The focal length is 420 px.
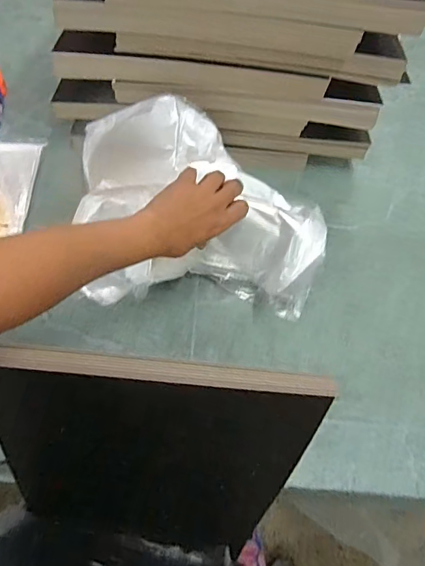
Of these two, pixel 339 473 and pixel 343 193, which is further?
pixel 343 193

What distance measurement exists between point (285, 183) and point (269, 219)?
0.664 ft

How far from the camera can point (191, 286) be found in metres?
0.566

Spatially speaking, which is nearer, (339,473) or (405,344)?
(339,473)

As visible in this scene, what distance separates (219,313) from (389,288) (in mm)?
233

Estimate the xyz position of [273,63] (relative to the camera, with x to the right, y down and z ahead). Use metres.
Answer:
(0.085, -0.305, 0.545)

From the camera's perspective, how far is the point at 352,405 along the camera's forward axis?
19.95 inches

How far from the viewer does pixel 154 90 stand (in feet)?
1.902

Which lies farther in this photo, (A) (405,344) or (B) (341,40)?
(A) (405,344)

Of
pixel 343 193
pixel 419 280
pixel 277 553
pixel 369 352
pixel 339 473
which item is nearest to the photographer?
pixel 339 473

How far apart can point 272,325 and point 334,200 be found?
0.793 feet

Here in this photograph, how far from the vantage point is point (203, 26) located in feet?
1.685

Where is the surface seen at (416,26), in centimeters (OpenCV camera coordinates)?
(23.3, -29.4, 44.8)

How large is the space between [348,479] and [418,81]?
30.55 inches

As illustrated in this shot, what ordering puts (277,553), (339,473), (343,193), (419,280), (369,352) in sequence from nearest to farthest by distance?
(339,473)
(369,352)
(419,280)
(343,193)
(277,553)

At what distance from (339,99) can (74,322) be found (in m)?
0.467

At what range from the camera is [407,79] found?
849mm

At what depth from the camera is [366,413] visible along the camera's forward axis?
19.82 inches

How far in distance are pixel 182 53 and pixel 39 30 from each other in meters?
0.478

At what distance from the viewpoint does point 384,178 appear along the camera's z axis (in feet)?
2.242

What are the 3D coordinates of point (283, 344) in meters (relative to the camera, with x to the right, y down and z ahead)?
(0.086, 0.068, 0.537)

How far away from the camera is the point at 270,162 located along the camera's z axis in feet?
2.144

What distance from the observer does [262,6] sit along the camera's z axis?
0.486 meters
